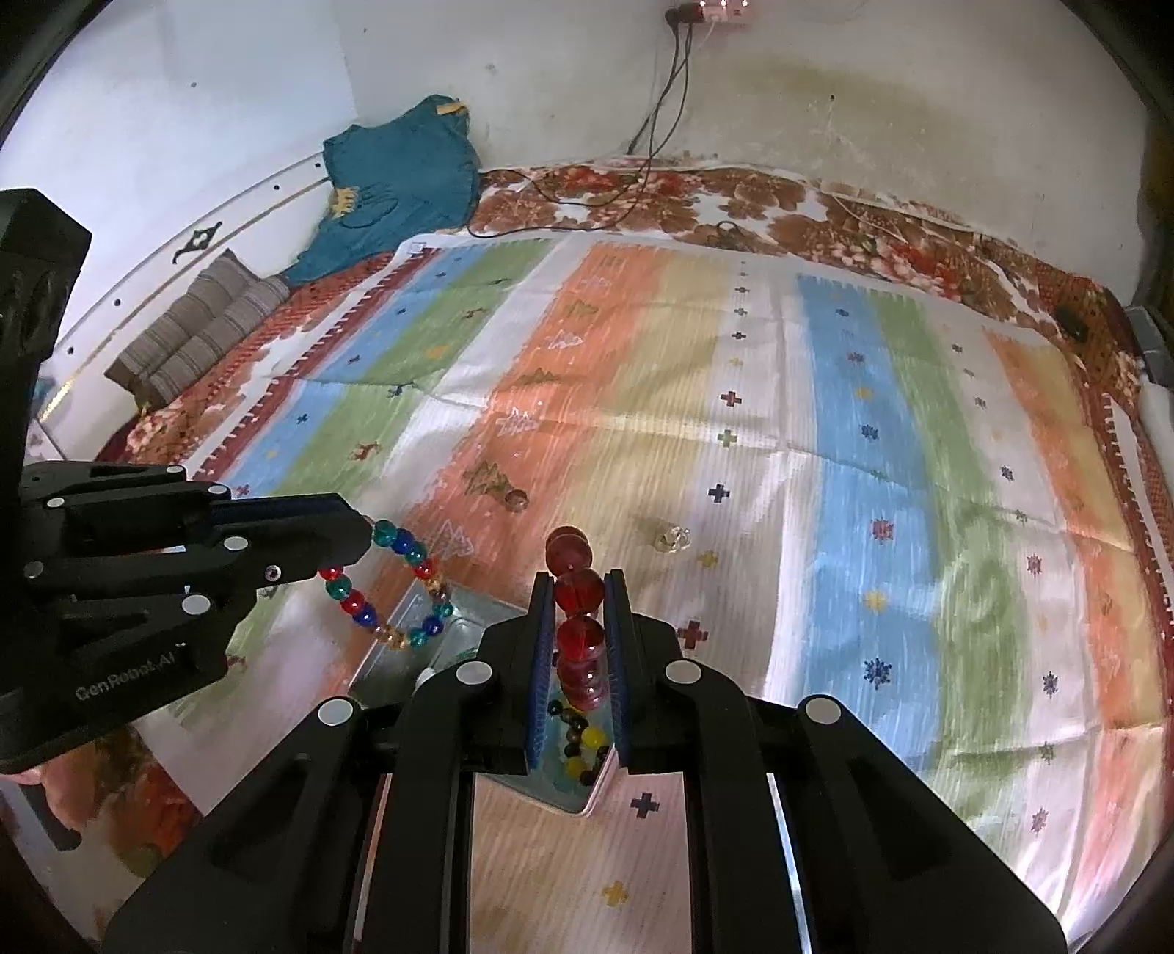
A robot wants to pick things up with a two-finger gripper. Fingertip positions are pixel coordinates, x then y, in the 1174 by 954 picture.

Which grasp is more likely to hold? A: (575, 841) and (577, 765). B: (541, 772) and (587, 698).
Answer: A

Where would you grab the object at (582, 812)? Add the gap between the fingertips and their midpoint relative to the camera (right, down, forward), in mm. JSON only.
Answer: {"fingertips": [[558, 778], [559, 834]], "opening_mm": 31, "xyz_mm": [-13, 161, 181]}

